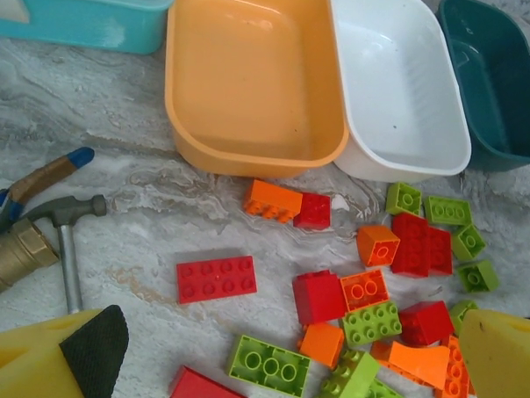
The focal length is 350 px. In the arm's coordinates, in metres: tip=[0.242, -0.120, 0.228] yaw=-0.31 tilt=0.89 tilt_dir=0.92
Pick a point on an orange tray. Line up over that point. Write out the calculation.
Orange tray: at (255, 160)
Spot straight below the gripper: (190, 332)
Error right in the image: about 0.028 m
Error up in the image: about 0.128 m
Image right, in the arm's axes = (cos(yaw), sin(yaw)) = (cos(-0.31), sin(-0.31)) = (0.952, -0.305)
Image up, in the arm's axes = (-sin(yaw), cos(yaw)) = (0.305, 0.952)
Move = error right * image right + error up * image up = 0.028 * (0.952, -0.305) + 0.128 * (0.305, 0.952) = (0.066, 0.113) m
New position = tip + move = (0.242, -0.120) + (0.066, 0.113) = (0.308, -0.007) m
Length of the move = sqrt(0.066^2 + 0.113^2) = 0.131 m
Lined up before moving (within 0.02 m)? 0.131 >= 0.02, so no
